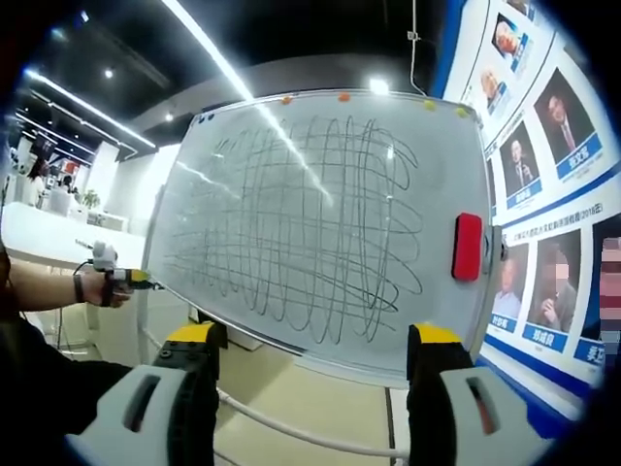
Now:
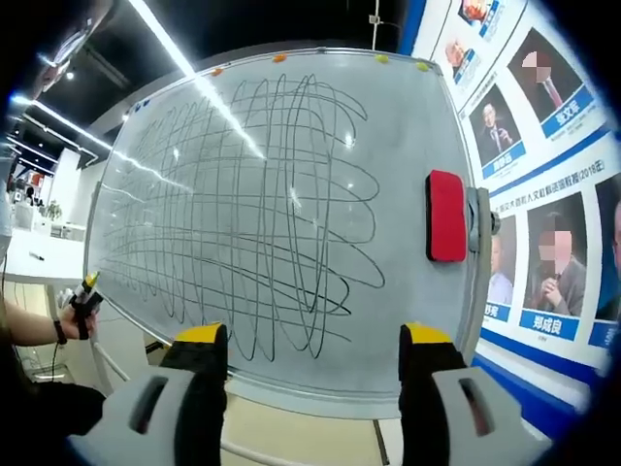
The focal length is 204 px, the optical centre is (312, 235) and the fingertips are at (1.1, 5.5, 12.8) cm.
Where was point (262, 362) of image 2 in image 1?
[329, 345]
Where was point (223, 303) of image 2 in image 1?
[305, 300]
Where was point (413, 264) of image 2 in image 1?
[442, 280]
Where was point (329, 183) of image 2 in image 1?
[389, 218]
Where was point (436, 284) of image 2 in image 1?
[456, 296]
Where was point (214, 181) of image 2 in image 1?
[299, 206]
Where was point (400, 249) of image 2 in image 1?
[434, 268]
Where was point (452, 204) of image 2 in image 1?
[472, 238]
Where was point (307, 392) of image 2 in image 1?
[359, 370]
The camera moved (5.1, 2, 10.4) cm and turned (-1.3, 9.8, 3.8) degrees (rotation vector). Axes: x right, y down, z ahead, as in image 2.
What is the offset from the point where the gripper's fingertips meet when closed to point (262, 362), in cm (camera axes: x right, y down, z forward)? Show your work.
Same point in image 1: (329, 345)
Lens distortion: too large to triangulate
Estimated depth: about 22.3 cm
Right of the camera: about -6.5 cm
Down from the camera: about 16.5 cm
Offset = (right, down, depth) - fingertips = (-6.5, 16.5, 22.3) - (1.1, 5.5, 12.8) = (-7.6, 11.0, 9.5) cm
Is that point where the fingertips would close? no
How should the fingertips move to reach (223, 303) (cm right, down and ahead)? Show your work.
Same point in image 1: (305, 300)
Lens distortion: too large to triangulate
Estimated depth: about 24.1 cm
Right of the camera: about -11.7 cm
Down from the camera: about 8.9 cm
Offset = (right, down, depth) - fingertips = (-11.7, 8.9, 24.1) - (1.1, 5.5, 12.8) = (-12.8, 3.4, 11.3) cm
Is that point where the fingertips would close? no
